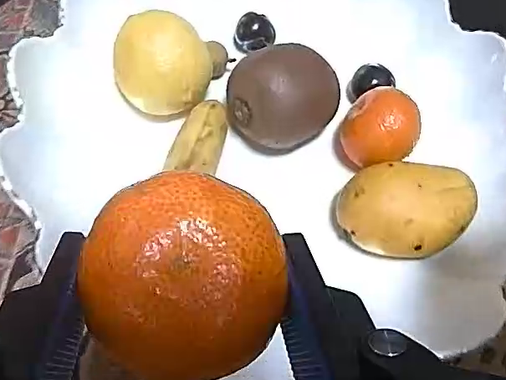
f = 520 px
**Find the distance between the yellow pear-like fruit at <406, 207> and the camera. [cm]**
Roughly 22.9 cm

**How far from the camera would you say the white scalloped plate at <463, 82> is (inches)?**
Roughly 11.0 in

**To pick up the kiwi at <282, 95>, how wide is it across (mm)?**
Roughly 63 mm

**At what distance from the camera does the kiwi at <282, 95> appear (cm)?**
Roughly 26.3 cm

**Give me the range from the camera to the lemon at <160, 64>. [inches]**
Roughly 10.8 in

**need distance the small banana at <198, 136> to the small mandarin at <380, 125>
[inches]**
Roughly 3.7 in

